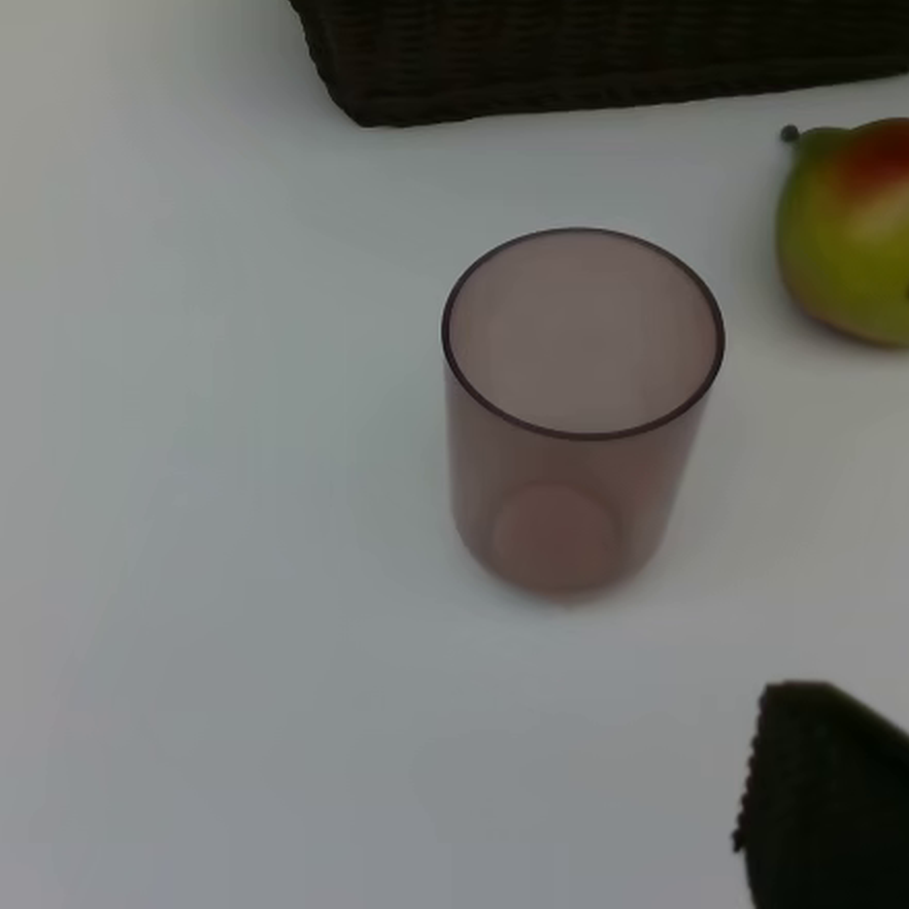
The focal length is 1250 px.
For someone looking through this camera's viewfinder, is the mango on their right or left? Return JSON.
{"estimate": "right"}
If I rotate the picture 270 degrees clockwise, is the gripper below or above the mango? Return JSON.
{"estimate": "below"}
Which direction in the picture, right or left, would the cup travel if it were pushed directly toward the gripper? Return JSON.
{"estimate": "left"}
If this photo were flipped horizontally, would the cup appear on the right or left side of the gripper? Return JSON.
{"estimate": "left"}
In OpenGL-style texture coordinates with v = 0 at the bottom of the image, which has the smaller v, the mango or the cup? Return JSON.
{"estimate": "the cup"}
